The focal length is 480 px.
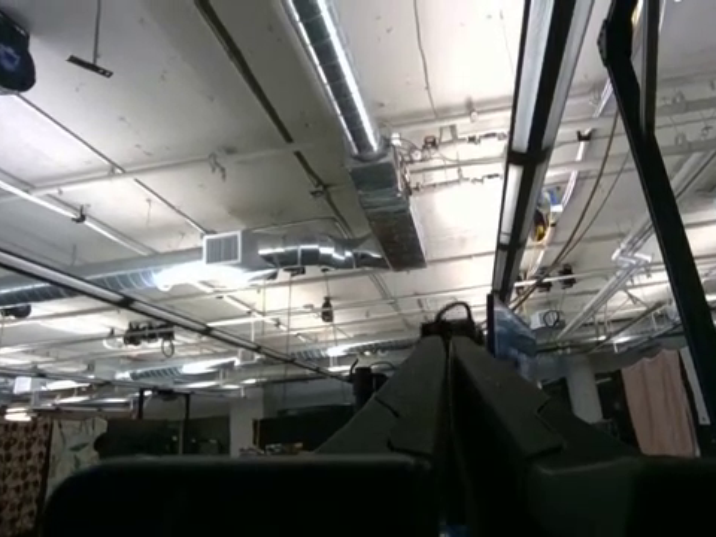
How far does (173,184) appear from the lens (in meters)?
3.14

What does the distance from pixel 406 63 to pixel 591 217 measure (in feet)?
7.12

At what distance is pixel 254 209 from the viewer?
344.8 cm

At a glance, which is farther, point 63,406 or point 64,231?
point 63,406

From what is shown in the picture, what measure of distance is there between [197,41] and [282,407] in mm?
3823

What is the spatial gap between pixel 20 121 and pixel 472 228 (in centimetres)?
284.7

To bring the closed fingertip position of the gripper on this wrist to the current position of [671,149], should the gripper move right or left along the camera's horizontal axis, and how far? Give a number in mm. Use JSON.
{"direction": "right", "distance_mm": 1871}

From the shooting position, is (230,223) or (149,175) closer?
(149,175)

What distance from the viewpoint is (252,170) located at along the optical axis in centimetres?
305.2

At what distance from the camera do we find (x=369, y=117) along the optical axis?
224.7cm

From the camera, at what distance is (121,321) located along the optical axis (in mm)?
5083

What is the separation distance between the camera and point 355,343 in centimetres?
531.2

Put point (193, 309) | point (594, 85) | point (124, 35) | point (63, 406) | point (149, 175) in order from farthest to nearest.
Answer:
point (63, 406) > point (193, 309) > point (149, 175) > point (594, 85) > point (124, 35)

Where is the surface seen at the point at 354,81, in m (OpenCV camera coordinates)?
(-0.012, -0.775, 2.015)

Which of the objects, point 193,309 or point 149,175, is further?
point 193,309

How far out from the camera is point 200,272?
11.681 ft

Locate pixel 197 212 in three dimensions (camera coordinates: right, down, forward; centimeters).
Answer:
(-109.1, -38.3, 343.2)

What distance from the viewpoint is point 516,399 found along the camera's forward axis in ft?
0.24

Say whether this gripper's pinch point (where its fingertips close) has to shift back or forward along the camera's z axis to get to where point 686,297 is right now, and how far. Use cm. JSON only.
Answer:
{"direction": "forward", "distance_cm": 53.3}

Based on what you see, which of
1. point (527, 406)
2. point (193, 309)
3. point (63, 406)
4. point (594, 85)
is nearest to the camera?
point (527, 406)

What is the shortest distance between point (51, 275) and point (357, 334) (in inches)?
113.50

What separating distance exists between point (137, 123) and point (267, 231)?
125.6 centimetres

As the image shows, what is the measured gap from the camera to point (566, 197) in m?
3.40

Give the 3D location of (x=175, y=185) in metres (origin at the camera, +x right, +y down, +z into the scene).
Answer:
(-1.140, -0.520, 3.155)

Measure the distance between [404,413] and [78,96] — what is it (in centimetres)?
286.8

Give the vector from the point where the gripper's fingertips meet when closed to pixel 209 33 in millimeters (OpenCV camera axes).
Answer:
(-658, -1038, 2050)

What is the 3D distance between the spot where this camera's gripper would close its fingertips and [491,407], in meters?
0.04
